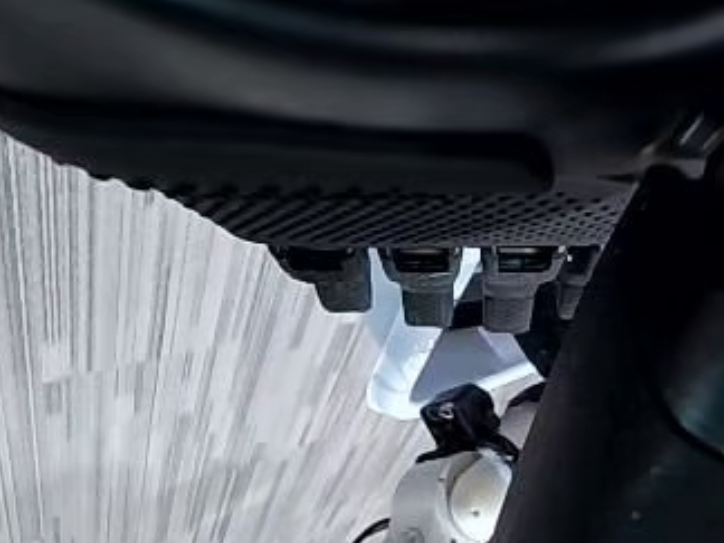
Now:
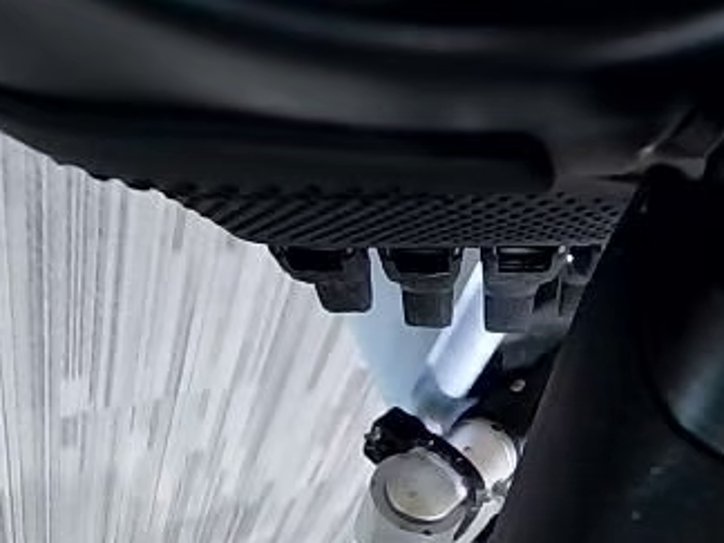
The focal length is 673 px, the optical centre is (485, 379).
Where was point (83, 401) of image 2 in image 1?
[65, 365]
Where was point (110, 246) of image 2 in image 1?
[81, 203]
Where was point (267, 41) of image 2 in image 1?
on the gripper
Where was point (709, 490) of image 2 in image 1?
on the gripper
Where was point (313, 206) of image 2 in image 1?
on the gripper
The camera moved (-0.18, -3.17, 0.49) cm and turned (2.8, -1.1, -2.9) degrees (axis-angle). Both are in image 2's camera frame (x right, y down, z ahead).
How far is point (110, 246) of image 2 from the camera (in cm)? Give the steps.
Same point in image 1: (81, 203)
Lens distortion: small
Corrected for the turn = (81, 203) rotated by (-2.8, 1.1, 2.9) degrees = (111, 220)
Parallax in y = 220 - 246 = -26 px
Pixels from centre = 220 - 379 = -159 px
Depth = (focal length × move down - pixels from centre × move ahead) / parallax = (673 × (-3.17) - (-159) × 0.49) / (-26) = (-2133.41 - (-77.91)) / (-26) = -2055.5 / (-26) = 79.1 cm
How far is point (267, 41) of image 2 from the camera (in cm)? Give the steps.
Same point in image 1: it moves with the camera, so can't triangulate
Estimated depth ≈ 5.4 cm
